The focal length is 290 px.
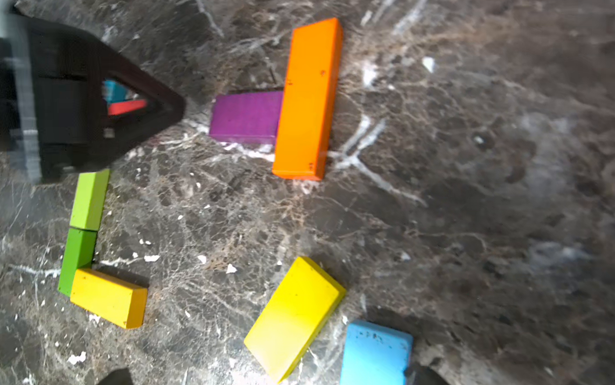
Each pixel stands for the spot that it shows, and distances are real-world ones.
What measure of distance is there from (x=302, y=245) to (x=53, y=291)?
30.7 centimetres

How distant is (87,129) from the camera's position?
134 millimetres

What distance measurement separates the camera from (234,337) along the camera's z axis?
0.611 feet

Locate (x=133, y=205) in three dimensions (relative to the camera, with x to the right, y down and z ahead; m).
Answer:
(-0.163, 0.011, 0.254)

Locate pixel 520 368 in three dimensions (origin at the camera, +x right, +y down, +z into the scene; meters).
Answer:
(0.087, 0.068, 0.132)

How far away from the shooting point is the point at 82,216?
261 mm

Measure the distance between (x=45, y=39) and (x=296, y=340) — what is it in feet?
0.567

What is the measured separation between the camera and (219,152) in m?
0.222

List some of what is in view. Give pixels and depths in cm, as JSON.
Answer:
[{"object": "cyan block", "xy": [373, 382], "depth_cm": 13.8}]

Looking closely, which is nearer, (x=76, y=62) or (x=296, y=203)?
(x=76, y=62)

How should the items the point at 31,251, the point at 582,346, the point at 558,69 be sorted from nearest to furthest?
the point at 582,346
the point at 558,69
the point at 31,251

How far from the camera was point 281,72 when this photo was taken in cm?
21.3

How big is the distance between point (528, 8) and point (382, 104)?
7.1cm

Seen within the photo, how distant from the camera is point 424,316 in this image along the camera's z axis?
0.149 meters

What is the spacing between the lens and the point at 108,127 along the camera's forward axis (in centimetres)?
15.3

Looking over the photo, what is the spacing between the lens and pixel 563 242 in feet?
0.447

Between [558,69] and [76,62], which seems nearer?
[76,62]

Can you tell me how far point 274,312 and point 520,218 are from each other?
125 mm
